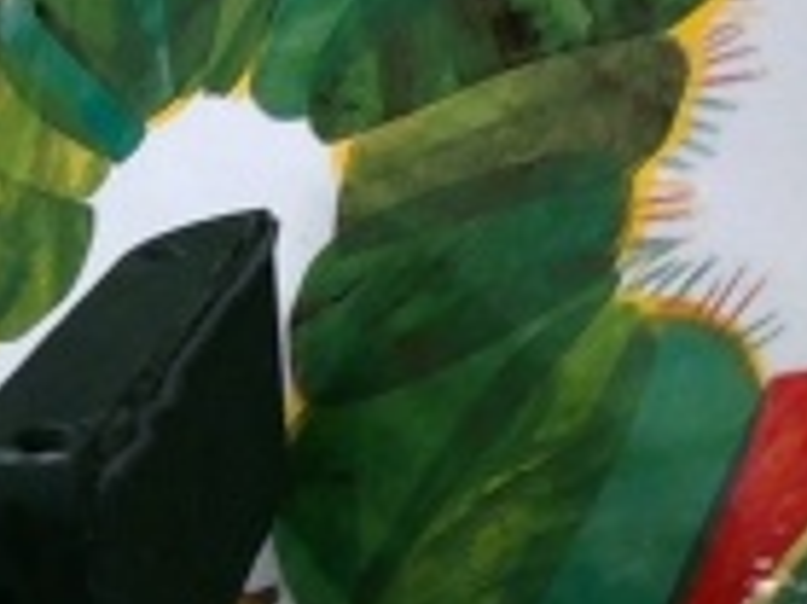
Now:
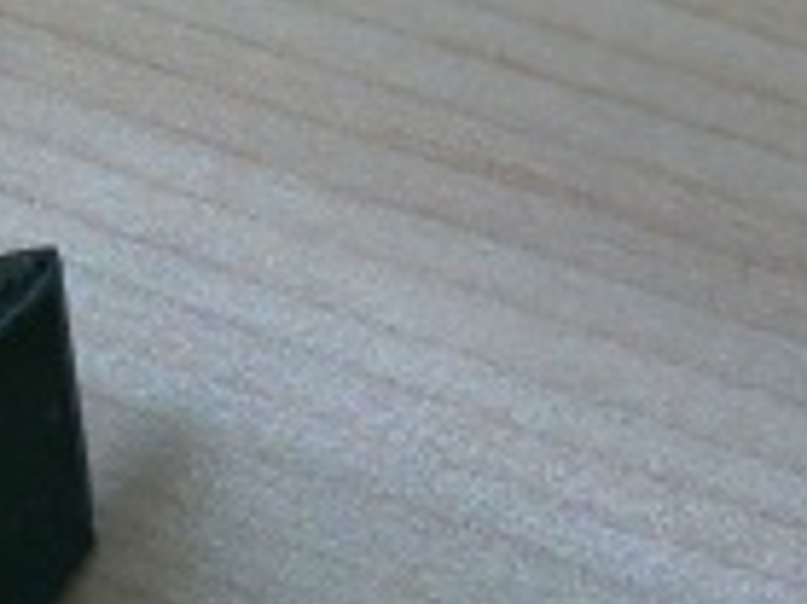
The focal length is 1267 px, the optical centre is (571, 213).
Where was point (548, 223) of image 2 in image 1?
out of view
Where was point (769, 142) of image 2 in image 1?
out of view
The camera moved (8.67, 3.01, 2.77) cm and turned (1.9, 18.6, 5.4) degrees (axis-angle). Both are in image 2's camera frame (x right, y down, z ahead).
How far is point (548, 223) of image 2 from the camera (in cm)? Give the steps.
Same point in image 1: out of view, so can't triangulate
Depth by eye ~ 10.7 cm
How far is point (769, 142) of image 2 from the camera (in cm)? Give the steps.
Same point in image 1: out of view, so can't triangulate
Depth by eye ~ 11.1 cm
